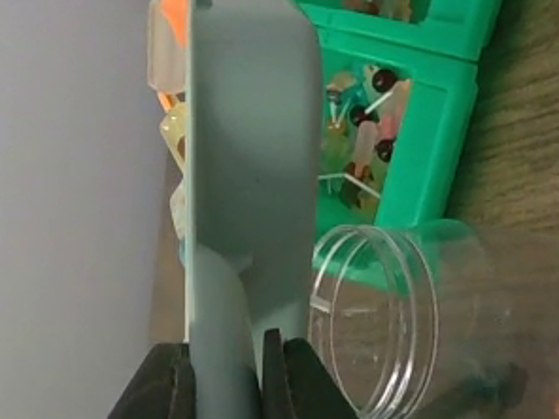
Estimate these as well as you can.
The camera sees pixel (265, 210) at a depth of 12 centimeters.
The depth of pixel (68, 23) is 95 centimeters.
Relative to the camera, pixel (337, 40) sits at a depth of 37 centimeters.
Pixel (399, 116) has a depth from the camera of 44 centimeters.
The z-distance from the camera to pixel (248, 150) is 12 centimeters.
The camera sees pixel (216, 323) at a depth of 10 centimeters.
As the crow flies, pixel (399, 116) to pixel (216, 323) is 36 centimeters.
